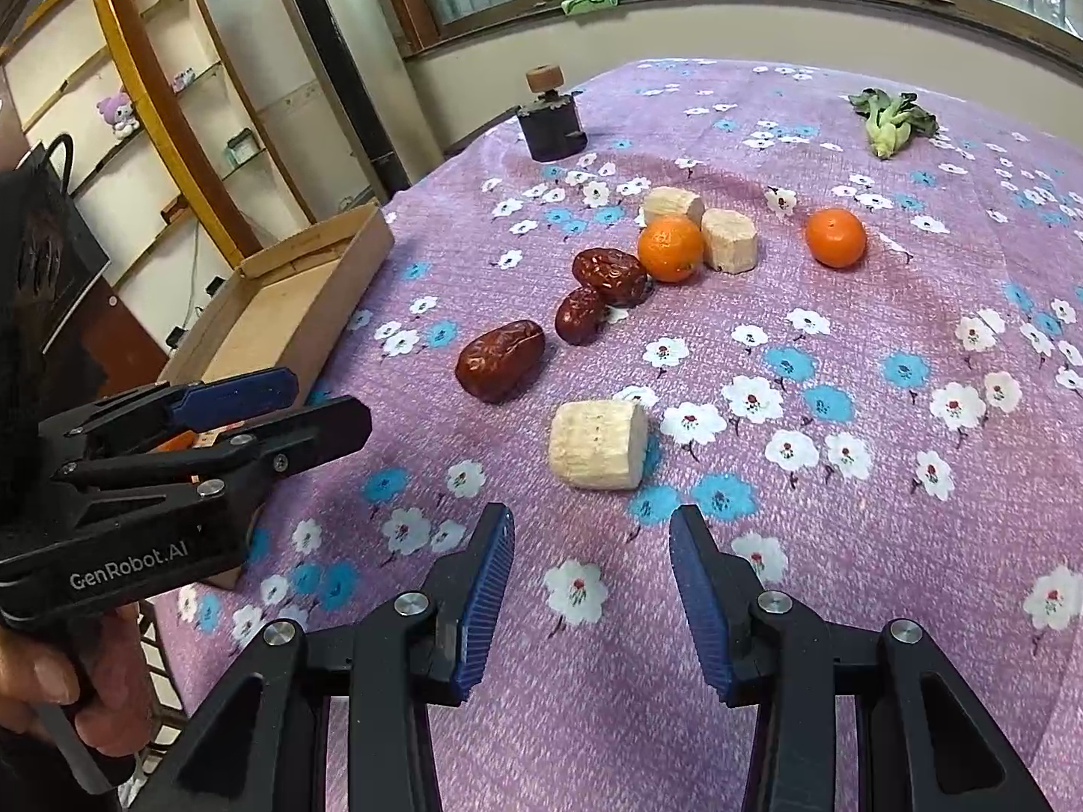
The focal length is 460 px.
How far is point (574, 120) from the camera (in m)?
0.380
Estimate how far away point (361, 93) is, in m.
1.375
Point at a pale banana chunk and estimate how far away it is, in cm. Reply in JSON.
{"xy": [597, 445], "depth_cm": 15.8}
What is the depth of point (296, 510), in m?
0.205
